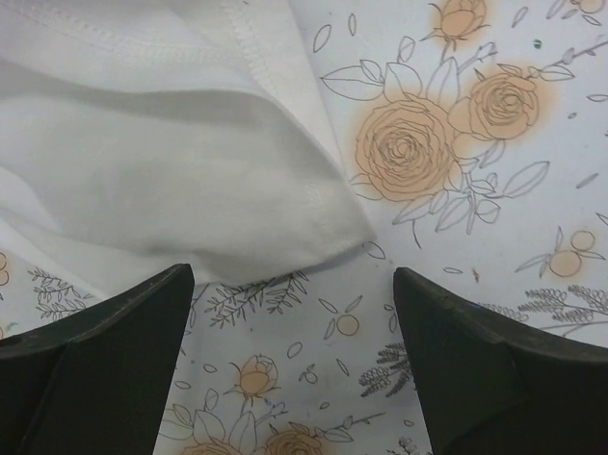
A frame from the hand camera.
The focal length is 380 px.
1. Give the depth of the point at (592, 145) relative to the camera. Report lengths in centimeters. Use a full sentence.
Relative to the camera, the point at (592, 145) sits at a depth of 14.7 cm.
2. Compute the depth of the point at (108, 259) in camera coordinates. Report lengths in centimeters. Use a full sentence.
From the lens, the point at (108, 259) is about 16.4 cm away.
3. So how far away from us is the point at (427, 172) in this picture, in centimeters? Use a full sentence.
Measured from the camera, the point at (427, 172) is 15.4 cm away.
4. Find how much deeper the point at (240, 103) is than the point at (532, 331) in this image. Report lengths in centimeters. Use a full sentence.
Relative to the point at (532, 331), the point at (240, 103) is further back by 5.7 cm.
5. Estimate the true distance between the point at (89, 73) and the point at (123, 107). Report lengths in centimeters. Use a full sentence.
A string stretched from the point at (89, 73) to the point at (123, 107) would measure 1.6 cm.
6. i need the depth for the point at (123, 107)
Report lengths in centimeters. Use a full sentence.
As far as I can tell, the point at (123, 107) is 14.3 cm from the camera.
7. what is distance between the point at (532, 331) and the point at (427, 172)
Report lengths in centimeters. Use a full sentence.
The direct distance between the point at (532, 331) and the point at (427, 172) works out to 8.2 cm.
